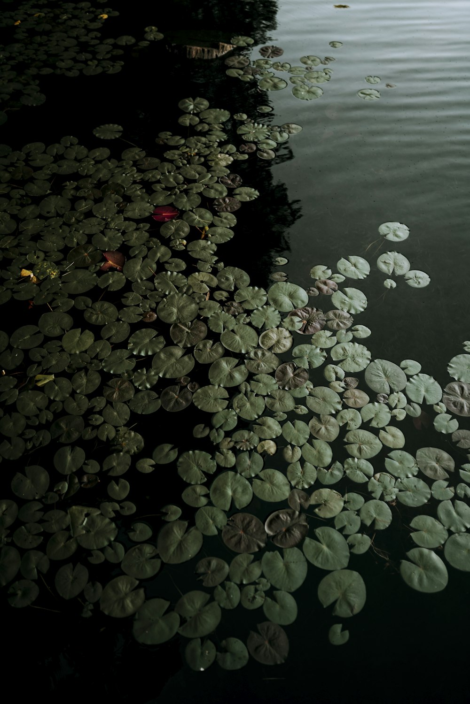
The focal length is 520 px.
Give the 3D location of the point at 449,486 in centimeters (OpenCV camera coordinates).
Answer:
(68, 43, 163)

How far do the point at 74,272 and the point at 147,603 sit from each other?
4.43ft

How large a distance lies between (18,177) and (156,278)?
40.1 inches

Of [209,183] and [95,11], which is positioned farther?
[95,11]

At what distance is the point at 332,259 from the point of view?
2.28m

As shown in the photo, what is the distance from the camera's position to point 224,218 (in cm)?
240

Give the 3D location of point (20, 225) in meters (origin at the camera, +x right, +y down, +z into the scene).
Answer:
(-0.97, -0.57, 2.32)

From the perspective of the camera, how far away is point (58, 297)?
208 cm

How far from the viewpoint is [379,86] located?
3.23 meters

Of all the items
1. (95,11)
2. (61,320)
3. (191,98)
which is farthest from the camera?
(95,11)

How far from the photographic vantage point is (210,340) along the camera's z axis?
75.3 inches

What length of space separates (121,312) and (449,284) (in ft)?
4.59

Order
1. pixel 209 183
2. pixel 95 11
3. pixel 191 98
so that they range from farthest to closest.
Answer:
pixel 95 11 → pixel 191 98 → pixel 209 183

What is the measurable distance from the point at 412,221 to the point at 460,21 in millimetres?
2437

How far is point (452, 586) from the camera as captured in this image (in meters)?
1.45

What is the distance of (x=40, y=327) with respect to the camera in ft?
6.50

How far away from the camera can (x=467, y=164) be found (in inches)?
110

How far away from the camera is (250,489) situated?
5.13ft

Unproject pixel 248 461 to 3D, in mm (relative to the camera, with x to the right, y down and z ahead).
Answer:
(44, 345, 1628)

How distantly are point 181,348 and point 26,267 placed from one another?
0.82 metres

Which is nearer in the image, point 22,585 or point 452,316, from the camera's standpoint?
point 22,585

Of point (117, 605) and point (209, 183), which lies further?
point (209, 183)

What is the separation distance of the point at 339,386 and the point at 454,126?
2.08 metres
